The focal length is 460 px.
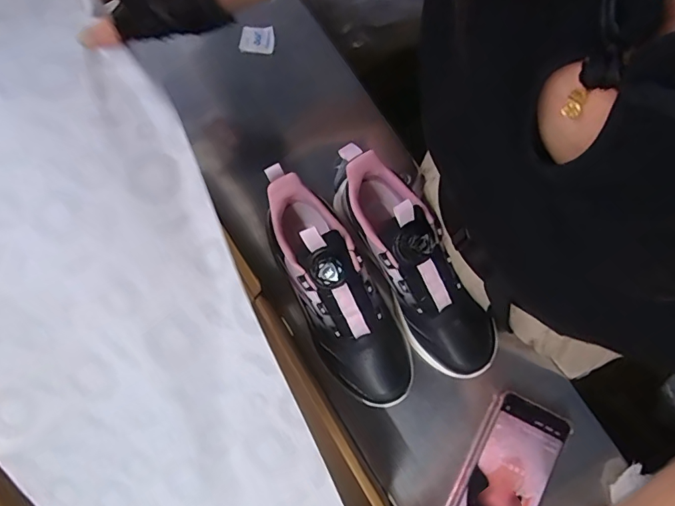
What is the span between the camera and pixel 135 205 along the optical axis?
41.0cm

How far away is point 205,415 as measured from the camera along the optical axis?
1.345 feet

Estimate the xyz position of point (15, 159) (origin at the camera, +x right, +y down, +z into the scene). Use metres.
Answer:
(-0.288, -0.084, 0.412)

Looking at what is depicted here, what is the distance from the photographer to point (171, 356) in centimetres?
40.9

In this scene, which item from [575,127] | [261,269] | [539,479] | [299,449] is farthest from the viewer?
[261,269]

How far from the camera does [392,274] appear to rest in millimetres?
452

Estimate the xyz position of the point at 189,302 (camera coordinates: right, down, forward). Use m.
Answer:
(-0.131, 0.044, 0.408)

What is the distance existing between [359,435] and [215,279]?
256mm

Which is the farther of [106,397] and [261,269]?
[261,269]

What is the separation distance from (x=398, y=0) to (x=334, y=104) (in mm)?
262

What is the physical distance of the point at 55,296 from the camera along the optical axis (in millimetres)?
404

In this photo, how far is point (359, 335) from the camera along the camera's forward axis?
1.497 feet

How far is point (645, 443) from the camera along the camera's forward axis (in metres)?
0.757

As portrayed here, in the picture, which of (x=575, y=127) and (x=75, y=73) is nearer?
(x=575, y=127)

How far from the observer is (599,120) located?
0.200 m

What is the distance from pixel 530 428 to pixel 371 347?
0.195m

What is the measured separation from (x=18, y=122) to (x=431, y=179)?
387 millimetres

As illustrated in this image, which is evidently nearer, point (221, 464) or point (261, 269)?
point (221, 464)

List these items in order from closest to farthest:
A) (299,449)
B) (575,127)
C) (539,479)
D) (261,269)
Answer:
(575,127) → (299,449) → (539,479) → (261,269)

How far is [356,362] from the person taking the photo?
46.7cm

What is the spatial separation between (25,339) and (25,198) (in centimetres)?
12.7

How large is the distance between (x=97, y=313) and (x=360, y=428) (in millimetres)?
305

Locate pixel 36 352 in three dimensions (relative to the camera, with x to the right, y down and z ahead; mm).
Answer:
(-271, 90, 416)
